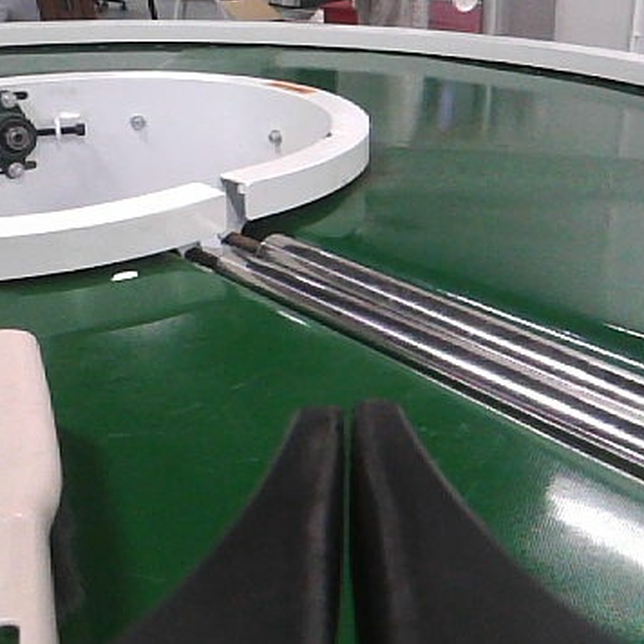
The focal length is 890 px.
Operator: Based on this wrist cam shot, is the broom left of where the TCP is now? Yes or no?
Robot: yes
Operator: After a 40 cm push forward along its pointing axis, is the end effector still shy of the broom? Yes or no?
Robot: no
